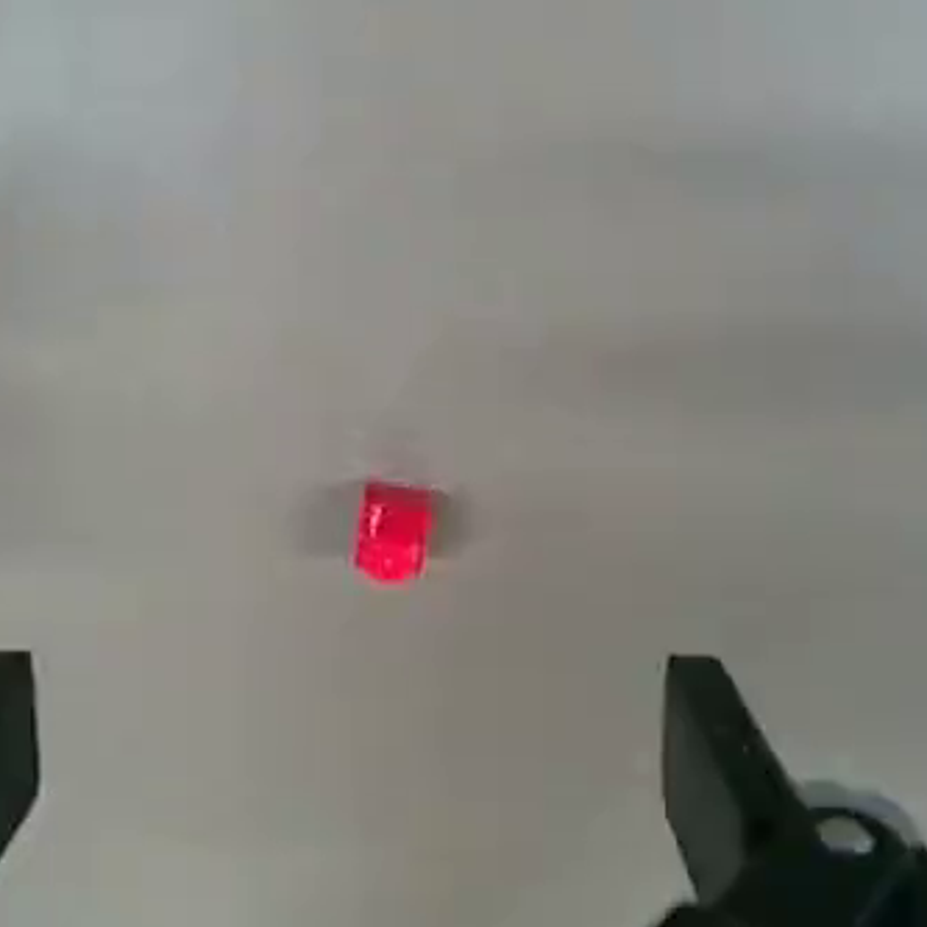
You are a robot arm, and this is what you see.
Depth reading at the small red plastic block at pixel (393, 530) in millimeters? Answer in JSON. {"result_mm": 510}
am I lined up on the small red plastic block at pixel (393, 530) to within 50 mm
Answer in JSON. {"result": false}
